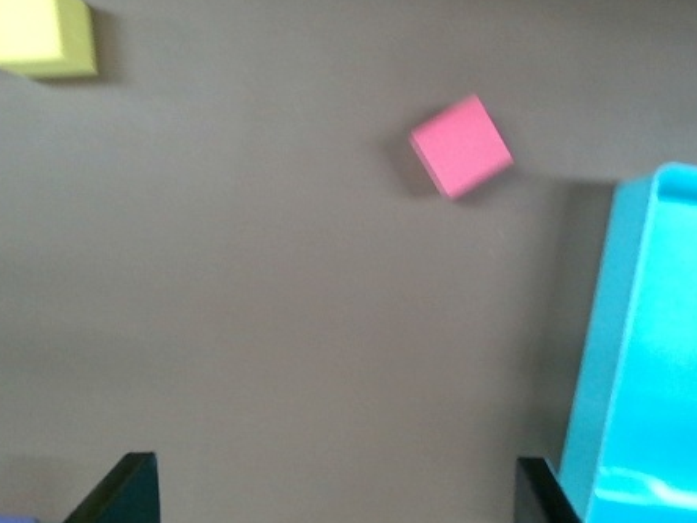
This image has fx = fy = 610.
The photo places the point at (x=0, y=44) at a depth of 49.3 cm.
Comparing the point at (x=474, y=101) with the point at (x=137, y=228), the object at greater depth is the point at (x=137, y=228).
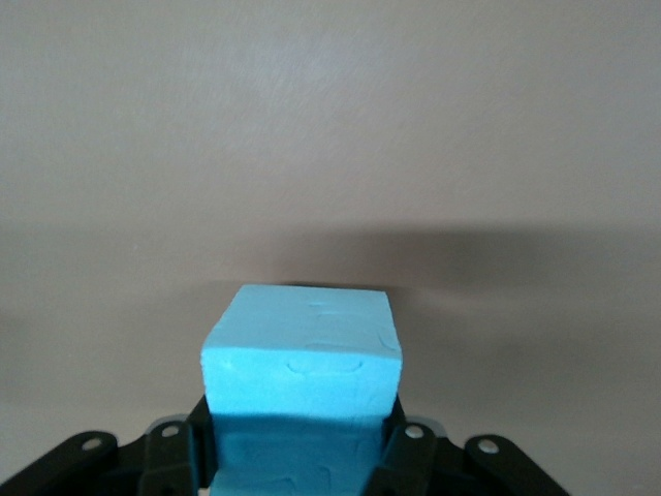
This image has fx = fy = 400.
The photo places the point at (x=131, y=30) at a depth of 19.2 cm.
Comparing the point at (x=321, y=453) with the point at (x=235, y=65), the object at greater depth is the point at (x=235, y=65).
